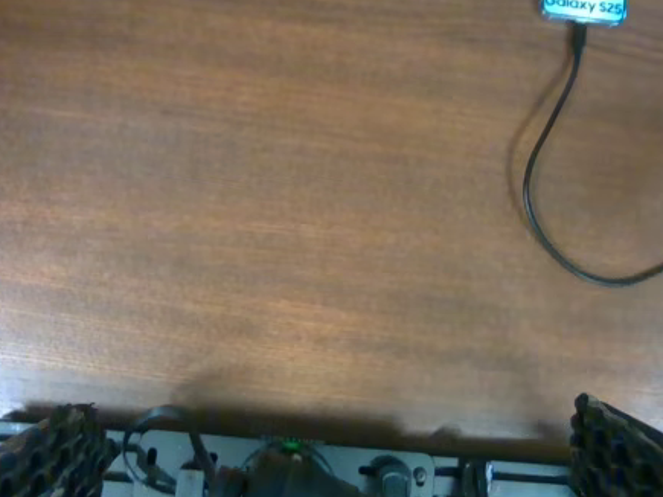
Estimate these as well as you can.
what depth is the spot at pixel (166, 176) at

37.3 cm.

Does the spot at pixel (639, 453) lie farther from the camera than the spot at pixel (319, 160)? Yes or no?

No.

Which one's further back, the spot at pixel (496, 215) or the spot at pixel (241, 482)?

The spot at pixel (496, 215).

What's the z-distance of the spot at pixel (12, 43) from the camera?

37.7 cm.

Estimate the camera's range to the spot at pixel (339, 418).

36.1 cm.

